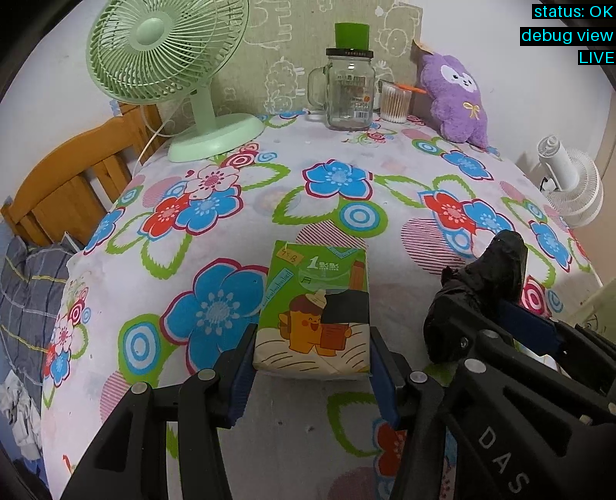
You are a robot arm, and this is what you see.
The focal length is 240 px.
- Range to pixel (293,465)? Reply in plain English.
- 3.6 inches or so.
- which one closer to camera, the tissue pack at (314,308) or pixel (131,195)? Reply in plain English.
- The tissue pack at (314,308) is closest.
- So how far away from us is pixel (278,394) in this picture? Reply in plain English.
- 4.6 inches from the camera.
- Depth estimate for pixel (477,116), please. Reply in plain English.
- Approximately 11.3 inches.
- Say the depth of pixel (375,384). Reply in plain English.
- About 3.5 inches from the camera.
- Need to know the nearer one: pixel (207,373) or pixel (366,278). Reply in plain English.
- Should be pixel (207,373).
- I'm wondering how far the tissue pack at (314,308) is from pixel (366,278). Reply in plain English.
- Estimated: 1.3 inches.
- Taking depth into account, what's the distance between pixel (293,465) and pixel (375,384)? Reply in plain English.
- ~2.6 inches
